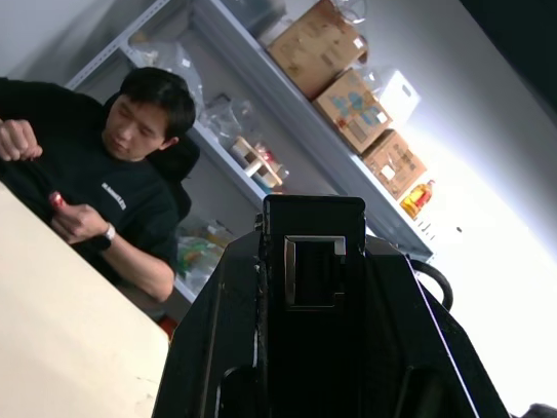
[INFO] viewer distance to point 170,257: 1072 mm
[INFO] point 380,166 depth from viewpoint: 1661 mm
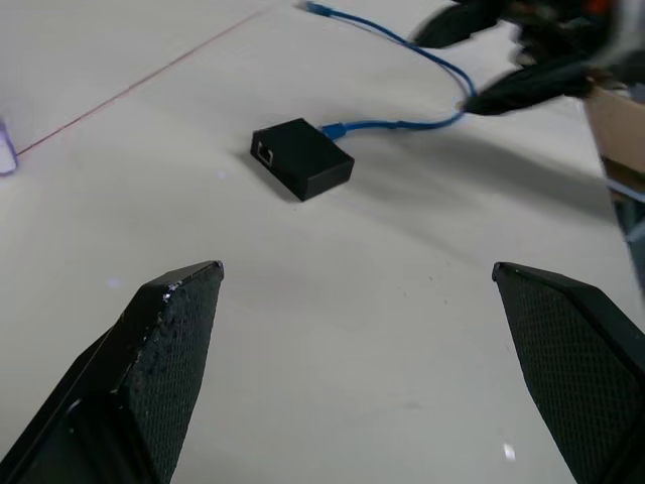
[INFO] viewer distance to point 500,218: 278 mm
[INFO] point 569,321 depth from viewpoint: 72 mm
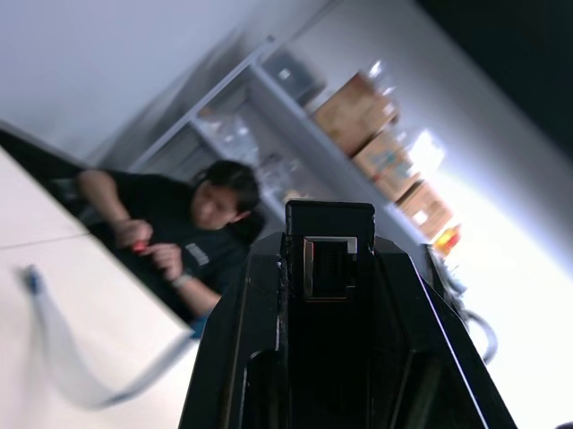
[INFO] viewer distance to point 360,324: 81 mm
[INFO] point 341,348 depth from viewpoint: 81 mm
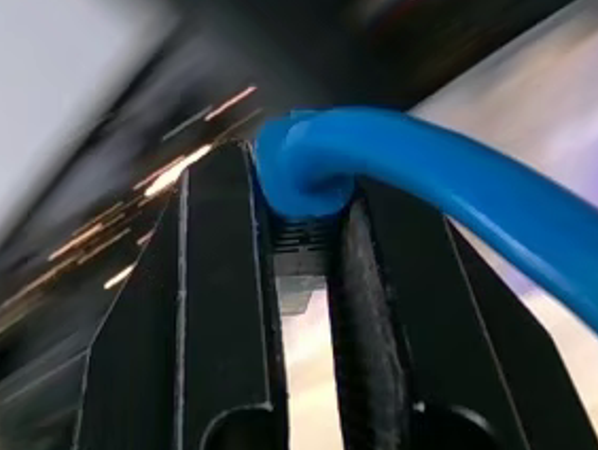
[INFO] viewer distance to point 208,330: 68 mm
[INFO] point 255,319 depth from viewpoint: 70 mm
